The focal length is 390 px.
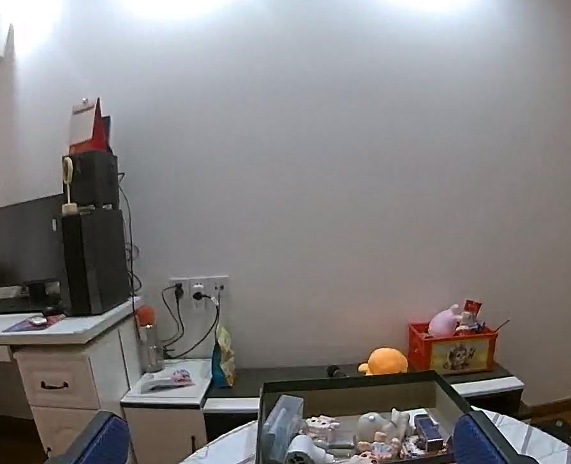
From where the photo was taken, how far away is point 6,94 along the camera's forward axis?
1.549m

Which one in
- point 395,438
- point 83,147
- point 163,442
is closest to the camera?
point 395,438

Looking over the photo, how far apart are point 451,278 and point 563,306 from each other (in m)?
0.666

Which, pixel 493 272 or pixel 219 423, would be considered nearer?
pixel 219 423

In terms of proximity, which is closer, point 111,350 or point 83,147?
point 111,350

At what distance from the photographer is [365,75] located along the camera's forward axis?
5.013ft

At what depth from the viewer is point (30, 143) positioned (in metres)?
1.548

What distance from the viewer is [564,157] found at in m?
1.528

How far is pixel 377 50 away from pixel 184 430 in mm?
1659

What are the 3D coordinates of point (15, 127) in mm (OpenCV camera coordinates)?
(-1299, -569, 1549)

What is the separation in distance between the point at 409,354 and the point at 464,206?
2.193 feet

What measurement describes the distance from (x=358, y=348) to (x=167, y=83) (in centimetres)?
136.5

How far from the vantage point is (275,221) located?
1538 mm

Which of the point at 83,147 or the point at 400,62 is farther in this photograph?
the point at 400,62

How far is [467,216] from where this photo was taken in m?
1.537

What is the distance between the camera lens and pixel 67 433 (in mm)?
1019

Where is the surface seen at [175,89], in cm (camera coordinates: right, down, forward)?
(-45.1, -61.2, 153.3)

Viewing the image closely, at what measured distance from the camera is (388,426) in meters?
0.422

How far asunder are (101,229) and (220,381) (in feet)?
2.320

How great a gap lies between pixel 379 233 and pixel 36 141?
1.598 metres

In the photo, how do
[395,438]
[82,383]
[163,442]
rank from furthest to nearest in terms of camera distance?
[163,442], [82,383], [395,438]

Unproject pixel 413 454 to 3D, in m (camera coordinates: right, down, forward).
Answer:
(0.153, 0.254, 0.388)

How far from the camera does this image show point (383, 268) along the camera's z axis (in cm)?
153.9
